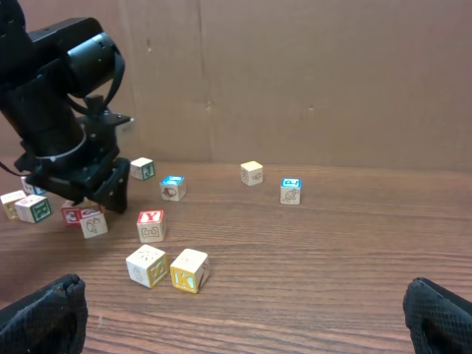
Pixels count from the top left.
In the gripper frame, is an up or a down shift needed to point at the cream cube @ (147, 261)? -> down
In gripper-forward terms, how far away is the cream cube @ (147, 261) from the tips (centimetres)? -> 19.5 centimetres
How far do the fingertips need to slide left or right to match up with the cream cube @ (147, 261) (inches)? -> 4.4 inches left
